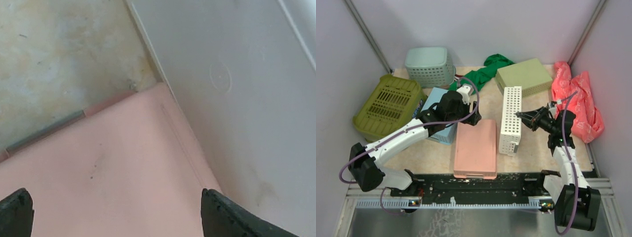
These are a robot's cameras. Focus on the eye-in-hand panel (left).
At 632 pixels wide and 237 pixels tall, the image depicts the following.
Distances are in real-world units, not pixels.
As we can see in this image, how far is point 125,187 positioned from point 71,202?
0.042 m

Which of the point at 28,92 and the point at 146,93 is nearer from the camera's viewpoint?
the point at 146,93

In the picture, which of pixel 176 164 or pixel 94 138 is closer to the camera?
pixel 94 138

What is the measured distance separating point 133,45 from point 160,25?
0.059 metres

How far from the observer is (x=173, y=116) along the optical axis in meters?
0.283

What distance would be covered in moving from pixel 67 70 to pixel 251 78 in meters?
0.188

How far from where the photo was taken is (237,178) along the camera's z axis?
0.285 m

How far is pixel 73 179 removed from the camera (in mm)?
244

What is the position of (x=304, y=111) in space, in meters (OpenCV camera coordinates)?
(0.080, -0.003, 0.203)

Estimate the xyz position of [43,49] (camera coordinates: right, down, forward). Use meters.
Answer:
(-0.114, -0.069, 0.338)

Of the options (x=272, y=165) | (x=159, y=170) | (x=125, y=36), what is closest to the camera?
(x=272, y=165)

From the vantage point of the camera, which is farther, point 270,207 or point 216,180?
point 216,180

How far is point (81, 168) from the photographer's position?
248mm

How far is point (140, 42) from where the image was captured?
1.237 ft

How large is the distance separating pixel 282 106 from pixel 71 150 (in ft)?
0.467

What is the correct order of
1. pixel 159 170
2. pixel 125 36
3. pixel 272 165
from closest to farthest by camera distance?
pixel 272 165
pixel 159 170
pixel 125 36

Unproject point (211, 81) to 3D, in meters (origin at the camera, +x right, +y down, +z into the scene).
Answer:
(0.040, -0.027, 0.272)

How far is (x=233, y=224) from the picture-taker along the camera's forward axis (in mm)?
107

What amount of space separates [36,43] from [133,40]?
100 mm

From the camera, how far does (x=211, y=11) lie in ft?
0.810

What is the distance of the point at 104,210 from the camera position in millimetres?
248

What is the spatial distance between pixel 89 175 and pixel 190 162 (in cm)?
8.3

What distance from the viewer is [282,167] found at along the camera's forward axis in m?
0.236
